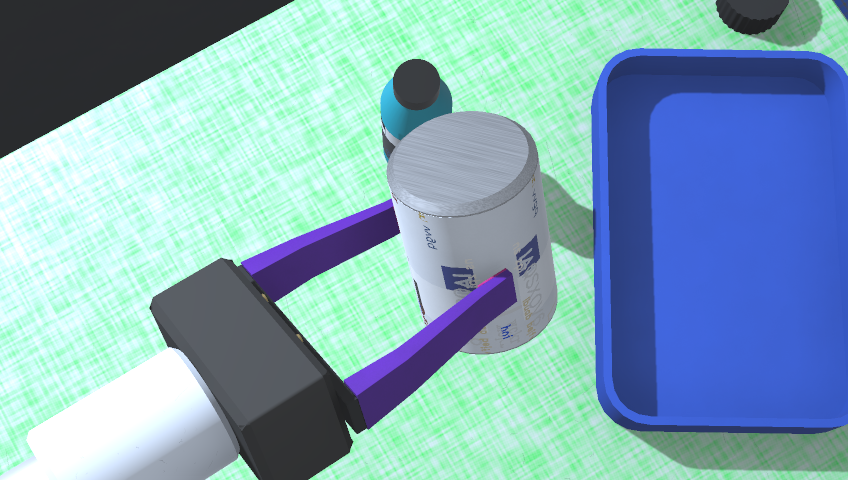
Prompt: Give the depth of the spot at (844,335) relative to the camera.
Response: about 93.8 cm

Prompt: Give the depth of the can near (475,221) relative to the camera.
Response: about 62.5 cm

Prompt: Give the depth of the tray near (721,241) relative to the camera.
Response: about 95.6 cm

